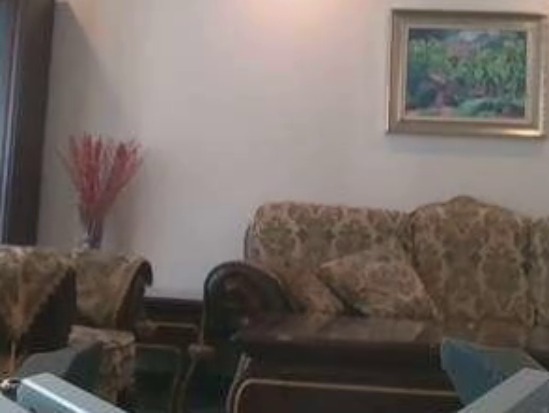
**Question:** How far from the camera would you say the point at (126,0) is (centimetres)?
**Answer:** About 373.0 centimetres from the camera.

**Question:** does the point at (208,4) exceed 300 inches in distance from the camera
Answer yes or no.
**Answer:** no

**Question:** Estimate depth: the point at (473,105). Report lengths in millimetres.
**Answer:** Roughly 3619 millimetres from the viewpoint.

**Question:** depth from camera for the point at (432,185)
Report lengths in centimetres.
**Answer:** Around 359.5 centimetres.

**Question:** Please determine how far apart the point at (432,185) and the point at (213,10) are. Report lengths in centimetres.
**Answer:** I'd say 140.0 centimetres.

